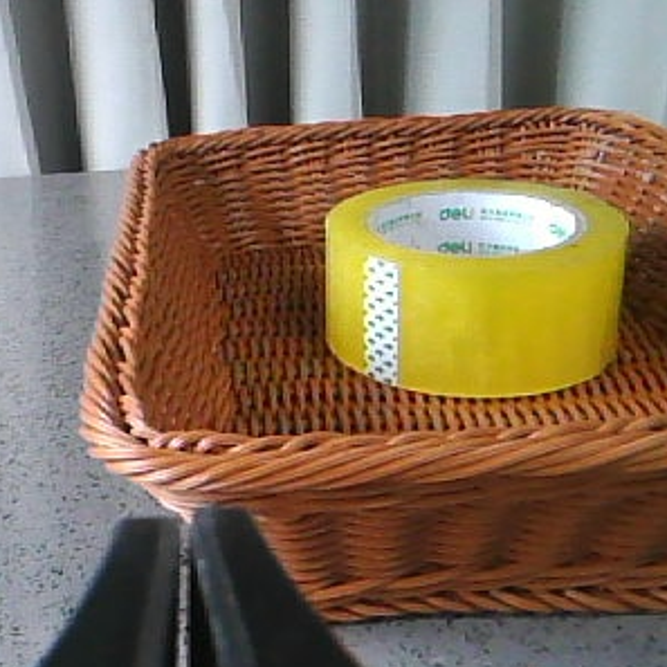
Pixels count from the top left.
Prompt: What's the tape's width?
Response: Approx. 4.2 inches

Prompt: Can you tell how far the tape is from the camera?
Response: Approx. 15.0 inches

